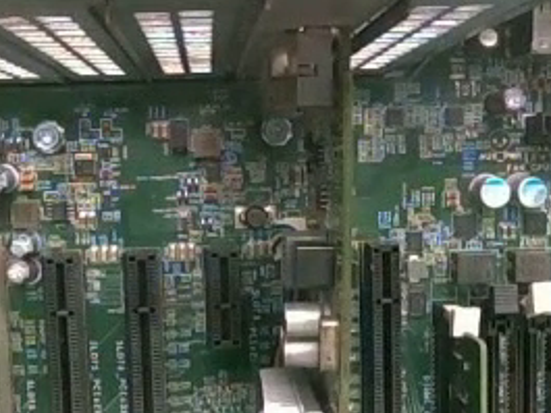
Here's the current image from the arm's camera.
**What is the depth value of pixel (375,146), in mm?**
Depth: 215mm.

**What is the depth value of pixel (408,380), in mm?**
Depth: 218mm.

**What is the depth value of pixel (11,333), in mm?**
Depth: 209mm.

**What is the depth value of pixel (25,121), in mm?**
Depth: 207mm.

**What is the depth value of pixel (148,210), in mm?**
Depth: 211mm.

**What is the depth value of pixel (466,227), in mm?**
Depth: 218mm.

